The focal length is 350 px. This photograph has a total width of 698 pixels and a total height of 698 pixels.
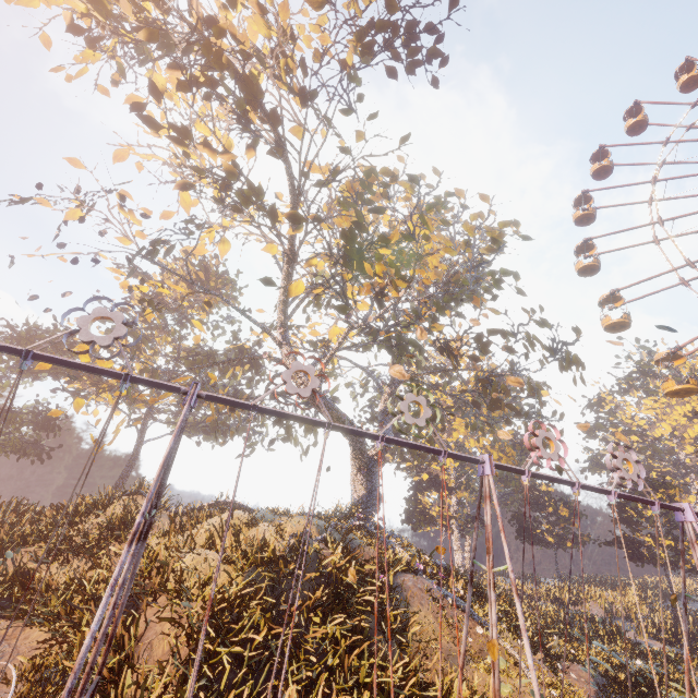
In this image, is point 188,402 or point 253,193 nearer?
point 188,402

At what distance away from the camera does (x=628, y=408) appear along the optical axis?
56.8m

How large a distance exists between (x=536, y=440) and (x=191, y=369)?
17.3 metres

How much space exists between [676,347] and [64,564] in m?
33.7

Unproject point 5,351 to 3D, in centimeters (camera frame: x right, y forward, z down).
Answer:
(-522, 531, 4)

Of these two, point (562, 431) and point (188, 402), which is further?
point (562, 431)

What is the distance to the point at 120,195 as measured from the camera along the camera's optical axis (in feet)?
42.2

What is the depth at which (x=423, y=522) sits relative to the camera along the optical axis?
146 feet

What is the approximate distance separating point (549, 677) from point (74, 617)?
15.4 m

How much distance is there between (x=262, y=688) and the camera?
8.37m

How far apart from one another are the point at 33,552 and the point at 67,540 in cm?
179

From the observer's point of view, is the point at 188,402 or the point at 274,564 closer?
the point at 188,402

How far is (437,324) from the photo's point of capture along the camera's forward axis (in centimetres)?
2314

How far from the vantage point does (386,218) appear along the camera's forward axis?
84.0 feet

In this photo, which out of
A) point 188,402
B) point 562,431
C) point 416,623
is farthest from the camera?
point 562,431

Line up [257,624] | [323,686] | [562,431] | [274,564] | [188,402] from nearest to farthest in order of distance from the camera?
[188,402] → [323,686] → [257,624] → [274,564] → [562,431]

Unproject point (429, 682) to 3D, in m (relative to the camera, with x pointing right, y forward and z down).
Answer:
(2.28, 9.95, 9.49)

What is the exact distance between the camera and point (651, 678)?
16094 millimetres

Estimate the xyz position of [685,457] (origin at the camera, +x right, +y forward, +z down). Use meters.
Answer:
(51.28, 53.19, 16.54)

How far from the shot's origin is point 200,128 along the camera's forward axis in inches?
813

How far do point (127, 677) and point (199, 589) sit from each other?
2.22 m

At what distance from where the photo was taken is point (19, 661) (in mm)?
9844

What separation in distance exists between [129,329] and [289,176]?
77.2 ft
